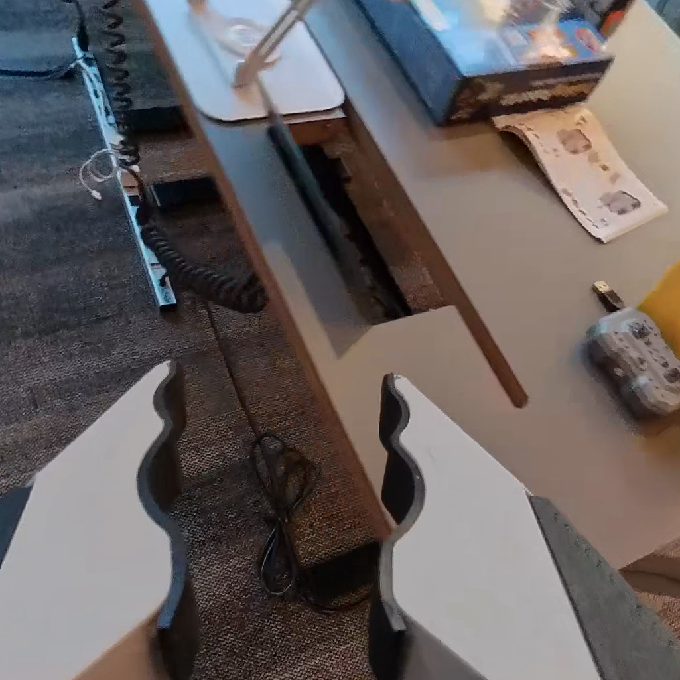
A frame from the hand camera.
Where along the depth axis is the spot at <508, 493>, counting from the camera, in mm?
approximately 92 mm
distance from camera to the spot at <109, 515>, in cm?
approximately 8.0 cm
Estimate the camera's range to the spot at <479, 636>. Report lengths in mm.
approximately 65 mm
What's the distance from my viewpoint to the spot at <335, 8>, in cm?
approximately 74.5 cm
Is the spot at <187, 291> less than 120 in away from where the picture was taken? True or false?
true
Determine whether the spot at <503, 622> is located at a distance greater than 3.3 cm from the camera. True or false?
true
